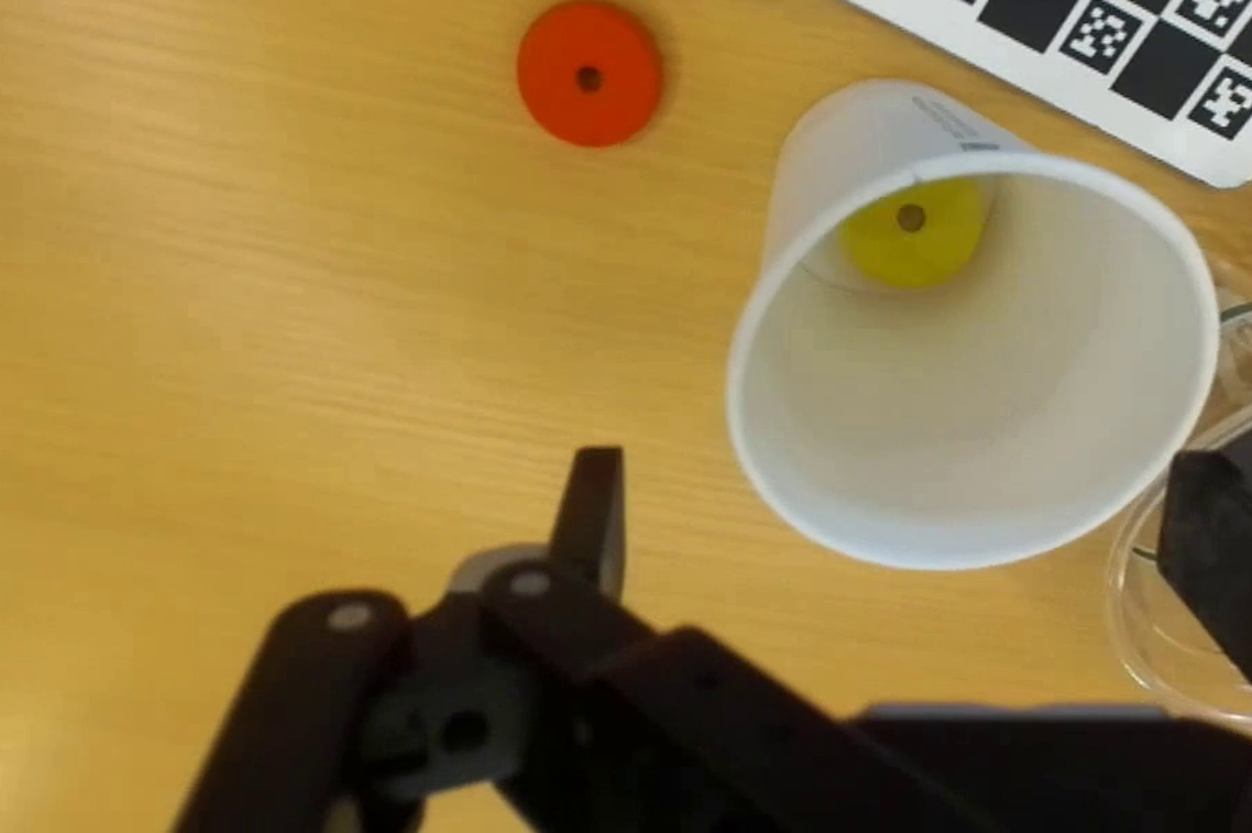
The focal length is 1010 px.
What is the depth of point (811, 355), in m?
0.25
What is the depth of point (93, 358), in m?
0.31
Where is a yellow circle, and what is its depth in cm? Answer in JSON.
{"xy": [913, 232], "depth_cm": 27.1}
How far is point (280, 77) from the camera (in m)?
0.27
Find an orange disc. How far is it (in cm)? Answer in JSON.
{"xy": [590, 60], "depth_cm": 25.4}
